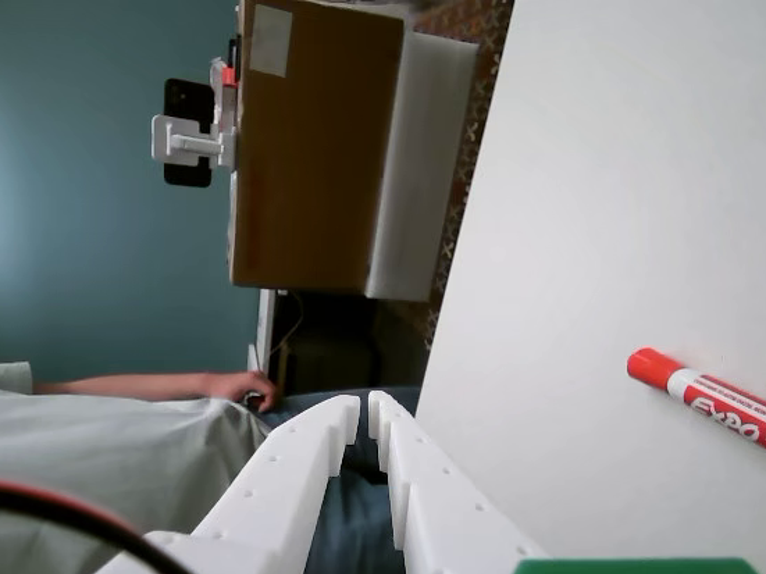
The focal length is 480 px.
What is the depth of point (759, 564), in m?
0.20
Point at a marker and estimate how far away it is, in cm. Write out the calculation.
Pixel: (718, 406)
Opposite edges: (704, 413), (721, 380)
Apparent size = sqrt((721 - 704)**2 + (413 - 380)**2) = 37 px
True size ~ 1.7 cm
Distance from the camera = focal length * true size / apparent size = 480 * 1.7 / 37 = 22.1 cm
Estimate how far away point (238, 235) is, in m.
0.89
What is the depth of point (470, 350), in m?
0.44
